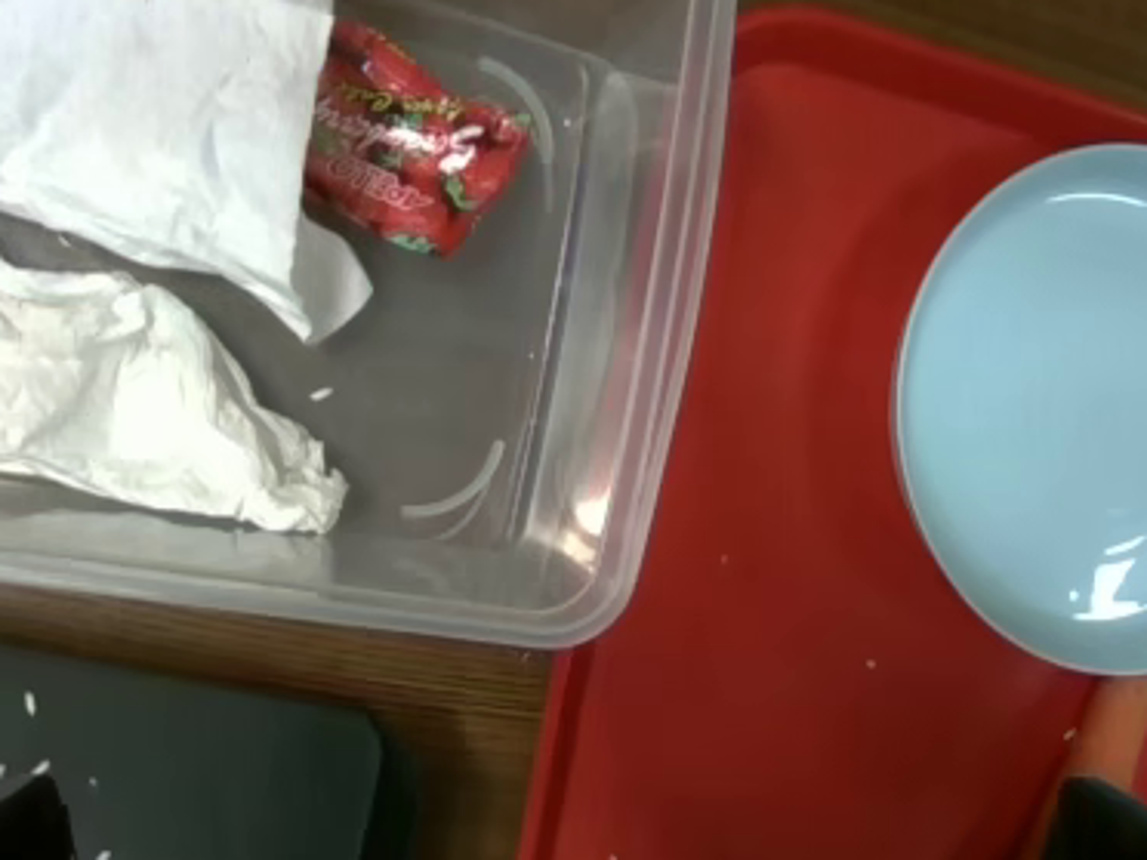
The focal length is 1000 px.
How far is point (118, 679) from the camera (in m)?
0.299
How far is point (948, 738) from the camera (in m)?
0.355
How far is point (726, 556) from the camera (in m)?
0.338
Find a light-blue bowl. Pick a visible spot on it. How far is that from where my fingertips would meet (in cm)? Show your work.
Where the fingertips would meet: at (555, 828), depth ≈ 9.5 cm
Light-blue bowl: at (1123, 396), depth ≈ 36.6 cm
Forward = object depth - fingertip depth = 36.6 - 9.5 = 27.1 cm
Right of the fingertips ≈ 20.7 cm
Down from the fingertips ≈ -6.3 cm
Distance = √(forward² + right² + down²) = √(27.1² + 20.7² + (-6.3)²) = 34.7 cm
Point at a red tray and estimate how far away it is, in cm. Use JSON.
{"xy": [806, 732], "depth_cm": 34.5}
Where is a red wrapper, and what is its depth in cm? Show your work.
Location: (417, 149)
Edge pixels: (354, 221), (436, 80)
Apparent size = √((436 - 354)² + (221 - 80)²) = 163 px
Actual size ≈ 4.9 cm
Distance = focal length · actual size / apparent size = 1000 · 4.9 / 163 = 30.1 cm
